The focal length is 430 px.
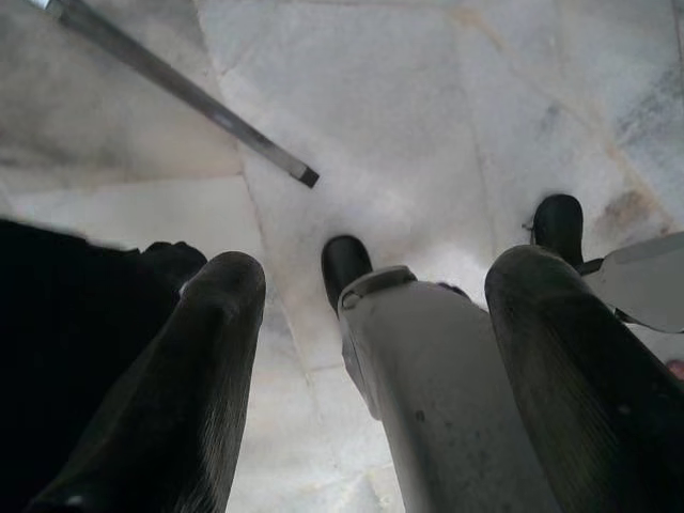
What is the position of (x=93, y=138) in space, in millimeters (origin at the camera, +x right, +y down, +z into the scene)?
(-322, -156, 546)

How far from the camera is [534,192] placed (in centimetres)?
60.4

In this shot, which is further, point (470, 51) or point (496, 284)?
point (470, 51)

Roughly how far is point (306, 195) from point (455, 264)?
233 millimetres

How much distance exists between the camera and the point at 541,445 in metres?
0.080

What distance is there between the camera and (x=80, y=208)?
1.836ft

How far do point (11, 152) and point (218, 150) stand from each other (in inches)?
10.29

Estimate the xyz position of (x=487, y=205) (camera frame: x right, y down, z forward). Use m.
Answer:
(0.203, -0.075, 0.602)

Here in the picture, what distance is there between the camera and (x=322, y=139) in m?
0.571

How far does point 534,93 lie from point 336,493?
0.648 metres

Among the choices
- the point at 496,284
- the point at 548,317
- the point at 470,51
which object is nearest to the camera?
the point at 548,317

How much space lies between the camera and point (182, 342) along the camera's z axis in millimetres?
66

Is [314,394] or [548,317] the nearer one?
[548,317]

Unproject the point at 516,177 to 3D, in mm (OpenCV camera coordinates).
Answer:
(242, -114, 599)

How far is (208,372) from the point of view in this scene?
0.063 metres

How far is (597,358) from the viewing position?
0.063 meters

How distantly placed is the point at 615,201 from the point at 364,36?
0.423m

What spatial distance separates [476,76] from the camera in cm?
57.4

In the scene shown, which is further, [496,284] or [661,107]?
[661,107]

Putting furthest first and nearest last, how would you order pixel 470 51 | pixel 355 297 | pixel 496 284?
pixel 470 51 > pixel 355 297 > pixel 496 284

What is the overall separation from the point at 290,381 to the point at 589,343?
584 mm

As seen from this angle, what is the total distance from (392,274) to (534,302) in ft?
0.963

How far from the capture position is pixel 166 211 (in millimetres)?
567
